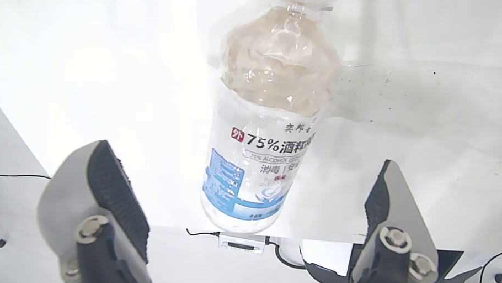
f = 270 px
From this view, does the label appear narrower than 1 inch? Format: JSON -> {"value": false}
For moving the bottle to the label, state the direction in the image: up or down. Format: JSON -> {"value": "down"}
